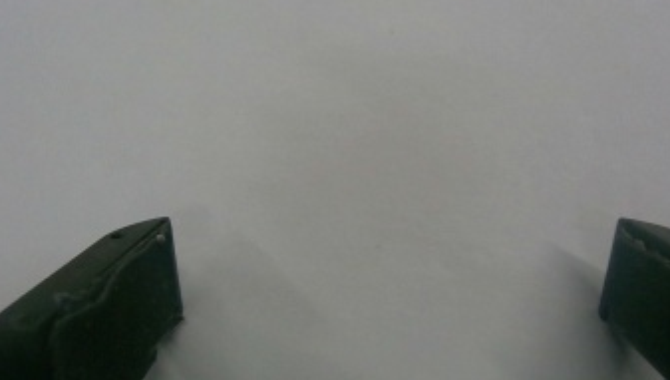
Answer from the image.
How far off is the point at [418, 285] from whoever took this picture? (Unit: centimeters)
11.5 cm
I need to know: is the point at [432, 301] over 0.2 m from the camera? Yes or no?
no
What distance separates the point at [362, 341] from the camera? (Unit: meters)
0.110 m
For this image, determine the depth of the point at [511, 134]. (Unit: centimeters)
13.1 cm
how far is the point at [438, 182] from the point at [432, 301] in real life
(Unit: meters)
0.035 m
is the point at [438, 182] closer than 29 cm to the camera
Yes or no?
yes
